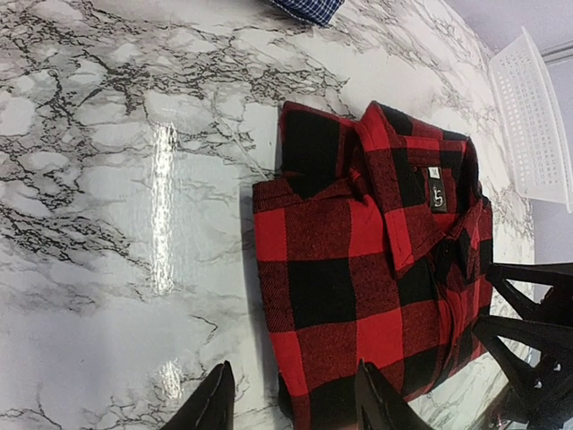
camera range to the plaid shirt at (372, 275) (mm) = 175
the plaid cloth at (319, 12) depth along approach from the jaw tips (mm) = 161
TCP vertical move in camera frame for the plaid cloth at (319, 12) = up
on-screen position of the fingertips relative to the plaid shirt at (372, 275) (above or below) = below
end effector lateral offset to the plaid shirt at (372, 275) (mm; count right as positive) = 47
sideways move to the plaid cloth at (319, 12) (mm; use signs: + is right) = 18
